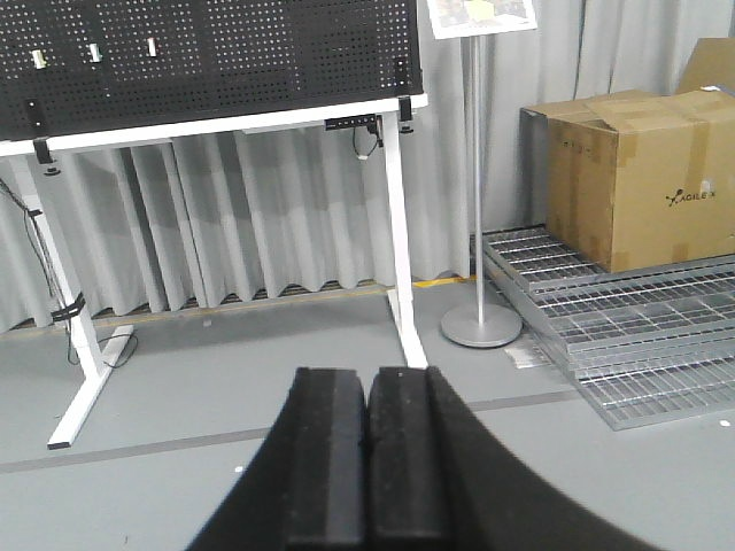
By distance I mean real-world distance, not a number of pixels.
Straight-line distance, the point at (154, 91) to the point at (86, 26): 0.6 ft.
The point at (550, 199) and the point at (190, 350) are 4.7 ft apart.
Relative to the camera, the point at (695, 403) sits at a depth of 5.0 ft.
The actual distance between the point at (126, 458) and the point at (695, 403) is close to 5.0 ft.
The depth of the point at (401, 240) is 5.9 ft.
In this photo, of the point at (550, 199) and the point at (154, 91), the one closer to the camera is the point at (154, 91).
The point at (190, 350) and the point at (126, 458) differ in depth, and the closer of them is the point at (126, 458).
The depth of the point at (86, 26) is 4.2 ft.
